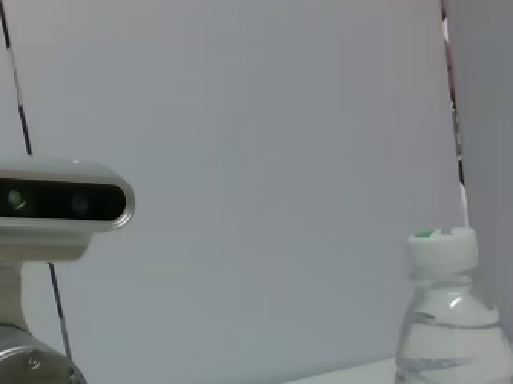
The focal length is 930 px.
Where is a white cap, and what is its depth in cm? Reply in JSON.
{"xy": [436, 251], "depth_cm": 42.1}
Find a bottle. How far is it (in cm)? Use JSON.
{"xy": [460, 374], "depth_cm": 42.7}
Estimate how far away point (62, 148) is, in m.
0.809
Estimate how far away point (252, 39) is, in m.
0.835
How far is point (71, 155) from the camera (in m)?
0.813
